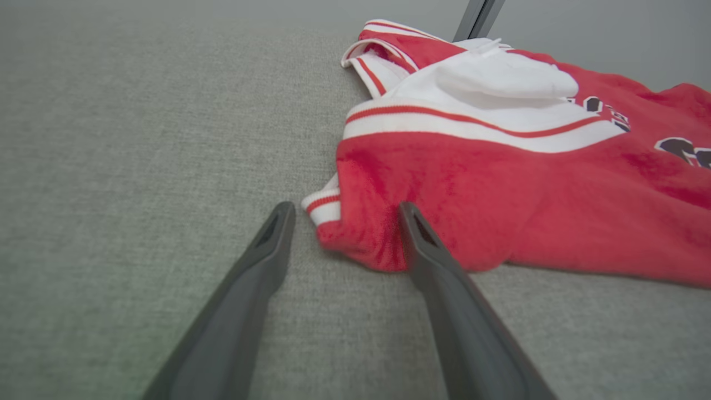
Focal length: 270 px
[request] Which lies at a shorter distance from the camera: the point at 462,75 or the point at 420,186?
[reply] It looks like the point at 420,186 is nearer.
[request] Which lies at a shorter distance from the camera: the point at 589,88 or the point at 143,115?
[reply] It looks like the point at 143,115 is nearer.
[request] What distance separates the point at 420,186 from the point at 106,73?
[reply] Estimated: 18.5 cm.
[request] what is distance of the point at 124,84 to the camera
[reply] It's about 14.3 cm away.
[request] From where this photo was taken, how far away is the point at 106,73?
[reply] That's 14.8 cm.
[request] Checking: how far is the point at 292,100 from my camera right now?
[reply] 15.1 cm from the camera.
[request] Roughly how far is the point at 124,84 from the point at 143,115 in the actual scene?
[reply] It's about 3.4 cm.
